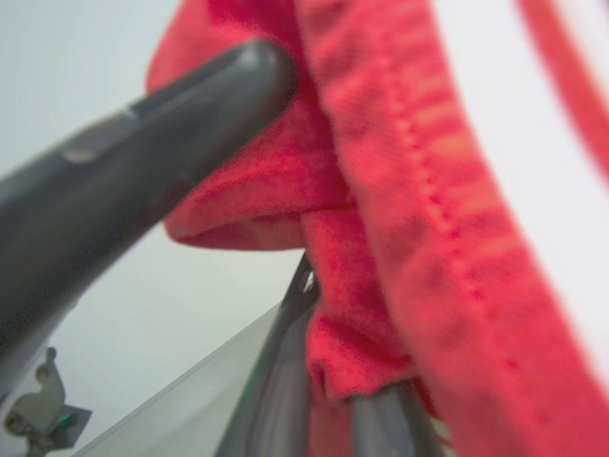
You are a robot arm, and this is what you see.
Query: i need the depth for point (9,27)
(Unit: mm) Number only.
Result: 470
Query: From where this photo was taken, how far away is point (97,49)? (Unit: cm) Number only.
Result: 51.3
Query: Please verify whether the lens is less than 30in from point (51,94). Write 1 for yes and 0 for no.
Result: 1
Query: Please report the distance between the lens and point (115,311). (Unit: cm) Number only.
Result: 60.0
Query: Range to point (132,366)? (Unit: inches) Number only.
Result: 24.1
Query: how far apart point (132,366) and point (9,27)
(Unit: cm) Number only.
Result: 60.8
